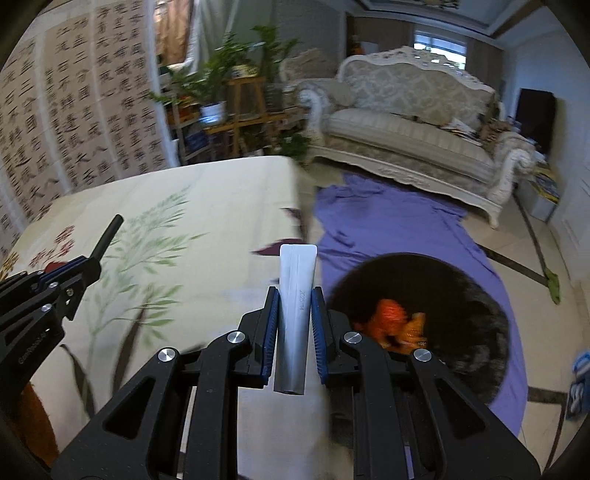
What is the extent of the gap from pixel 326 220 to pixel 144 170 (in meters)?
1.063

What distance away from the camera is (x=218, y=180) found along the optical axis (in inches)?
14.16

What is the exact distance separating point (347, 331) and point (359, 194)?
1482 millimetres

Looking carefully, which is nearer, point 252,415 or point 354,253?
point 252,415

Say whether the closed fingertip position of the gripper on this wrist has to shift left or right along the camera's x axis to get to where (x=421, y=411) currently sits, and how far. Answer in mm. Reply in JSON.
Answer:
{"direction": "right", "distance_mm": 36}

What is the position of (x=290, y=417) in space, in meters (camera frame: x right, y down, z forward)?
(-0.004, 0.118, 0.117)

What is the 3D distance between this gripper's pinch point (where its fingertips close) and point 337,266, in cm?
91.4

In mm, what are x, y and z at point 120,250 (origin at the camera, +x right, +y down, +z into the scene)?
(-235, 16, 238)

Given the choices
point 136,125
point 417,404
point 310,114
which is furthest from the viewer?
point 310,114

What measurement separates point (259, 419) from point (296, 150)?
5.277 ft

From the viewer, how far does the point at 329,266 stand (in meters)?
1.022

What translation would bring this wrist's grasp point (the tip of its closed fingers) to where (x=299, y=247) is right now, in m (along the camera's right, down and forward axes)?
(0.001, -0.031, 0.015)

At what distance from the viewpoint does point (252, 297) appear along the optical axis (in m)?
0.191

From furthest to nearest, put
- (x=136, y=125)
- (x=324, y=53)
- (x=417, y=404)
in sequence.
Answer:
(x=324, y=53) → (x=136, y=125) → (x=417, y=404)

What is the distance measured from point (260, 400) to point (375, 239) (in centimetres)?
111.3

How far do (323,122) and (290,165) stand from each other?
4.555 ft

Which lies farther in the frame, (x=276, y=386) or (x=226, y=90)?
(x=226, y=90)

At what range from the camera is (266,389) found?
133 mm

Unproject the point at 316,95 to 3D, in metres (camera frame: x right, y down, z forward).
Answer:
(0.149, -1.060, 1.438)

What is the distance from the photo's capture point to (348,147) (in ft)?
5.124

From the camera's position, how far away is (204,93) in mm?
1130

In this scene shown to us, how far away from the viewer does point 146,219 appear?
28.7 centimetres

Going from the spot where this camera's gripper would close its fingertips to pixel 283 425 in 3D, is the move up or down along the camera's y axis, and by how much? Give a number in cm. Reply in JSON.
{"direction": "down", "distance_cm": 8.7}

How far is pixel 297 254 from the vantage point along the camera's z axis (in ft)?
0.458

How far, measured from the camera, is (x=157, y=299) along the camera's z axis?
0.187 m

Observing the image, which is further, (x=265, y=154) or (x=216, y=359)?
(x=265, y=154)

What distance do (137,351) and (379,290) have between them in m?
0.330
